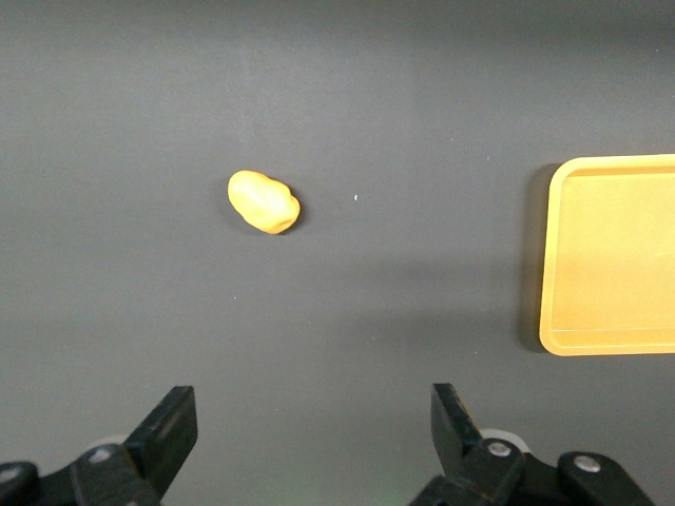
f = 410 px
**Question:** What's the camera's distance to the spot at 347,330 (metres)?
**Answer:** The depth is 0.583 m.

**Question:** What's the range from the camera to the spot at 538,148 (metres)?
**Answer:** About 0.522 m from the camera.

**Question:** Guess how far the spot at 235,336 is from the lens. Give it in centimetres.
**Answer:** Approximately 58.9 cm.

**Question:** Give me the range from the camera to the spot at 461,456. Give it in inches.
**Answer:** It's roughly 4.5 in from the lens.

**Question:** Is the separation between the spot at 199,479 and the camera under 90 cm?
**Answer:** yes

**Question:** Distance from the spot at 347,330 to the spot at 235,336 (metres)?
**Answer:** It's about 0.162 m.

